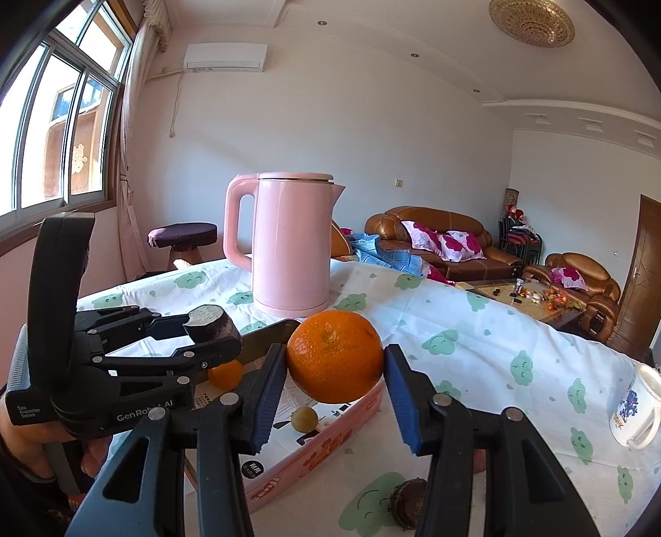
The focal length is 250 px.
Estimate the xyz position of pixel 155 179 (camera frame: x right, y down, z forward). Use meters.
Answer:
(-1.671, -0.990, 1.805)

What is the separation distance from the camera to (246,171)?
2.144m

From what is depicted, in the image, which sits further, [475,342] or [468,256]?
[468,256]

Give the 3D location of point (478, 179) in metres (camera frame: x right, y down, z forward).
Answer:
(2.223, -1.617, 3.203)

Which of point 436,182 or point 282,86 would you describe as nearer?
point 282,86

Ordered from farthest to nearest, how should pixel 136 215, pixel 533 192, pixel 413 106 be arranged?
pixel 533 192, pixel 413 106, pixel 136 215

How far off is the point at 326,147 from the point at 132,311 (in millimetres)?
2605

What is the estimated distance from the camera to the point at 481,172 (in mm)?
3182

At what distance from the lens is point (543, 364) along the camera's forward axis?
284mm

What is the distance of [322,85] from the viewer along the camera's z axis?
2038 mm

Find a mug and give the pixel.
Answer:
(636, 413)

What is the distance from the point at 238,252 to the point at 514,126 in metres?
5.079

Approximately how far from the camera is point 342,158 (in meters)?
2.436

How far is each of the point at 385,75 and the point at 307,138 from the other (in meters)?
1.320

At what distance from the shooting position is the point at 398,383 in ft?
0.299

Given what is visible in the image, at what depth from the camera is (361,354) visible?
0.104 metres

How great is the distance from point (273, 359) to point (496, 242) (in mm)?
4575

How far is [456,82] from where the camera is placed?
2.371 meters

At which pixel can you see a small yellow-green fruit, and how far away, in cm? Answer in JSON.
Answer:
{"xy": [305, 418], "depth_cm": 20.0}
